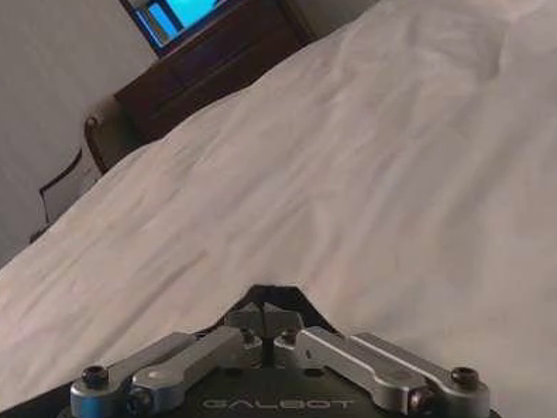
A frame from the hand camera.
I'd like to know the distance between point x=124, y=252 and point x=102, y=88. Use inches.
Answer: Approximately 131.2 in.
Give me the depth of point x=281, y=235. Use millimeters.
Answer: Roughly 484 mm.
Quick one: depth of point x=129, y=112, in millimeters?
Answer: Looks like 3270 mm.
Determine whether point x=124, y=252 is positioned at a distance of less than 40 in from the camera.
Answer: Yes.
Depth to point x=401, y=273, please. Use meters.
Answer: Approximately 0.319 m.
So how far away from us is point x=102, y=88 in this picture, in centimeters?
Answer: About 373.9 cm from the camera.
